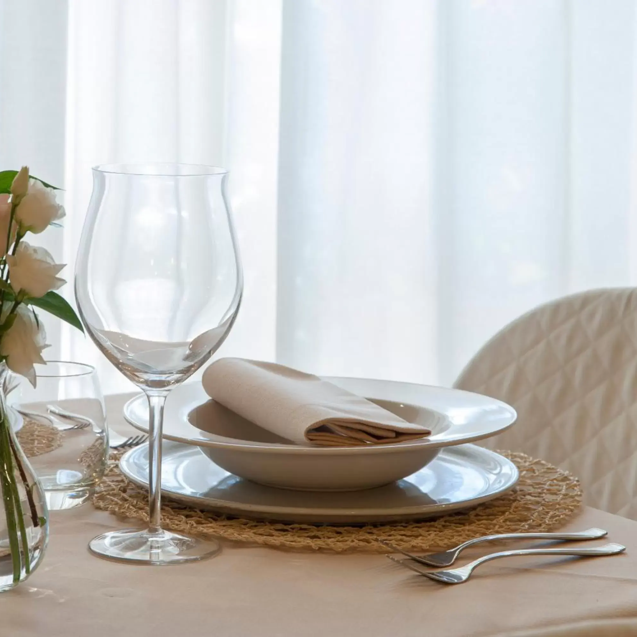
> Please tell me how long the large wine glass at x=158, y=304 is. (Unit: cm) No need to be exact.
25
> Which object, the woven placemat at x=494, y=516 or the white dinner plate at x=311, y=507, has the longer longest side?
woven placemat
> What's the actual width across the large wine glass at x=158, y=304? (Unit: cm) No need to be exact.
10
> How far from the camera would you say the white dinner plate at x=311, y=507 is? (Unit: cm) No need to be exact.
118
